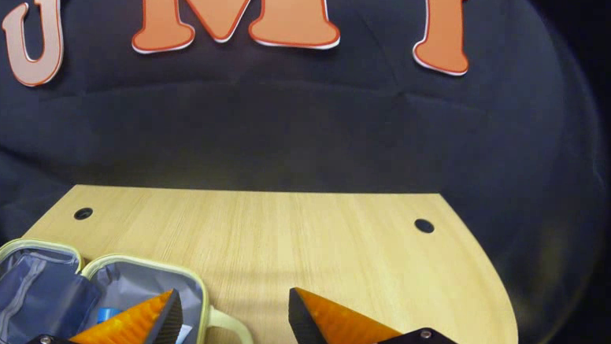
[request] Report the point-to-point distance between the wooden table seen at (275,234) and the spot at (84,277).
[reply] ~36.0 cm
[request] What depth does the camera see the wooden table seen at (275,234) at?
[reply] ~48.4 cm
[request] What's the z-distance of the small pale yellow suitcase seen at (94,265) from the camera?
[reply] ~25.2 cm
[request] What's the camera depth reading for the spot at (212,243)?
[reply] ~43.4 cm
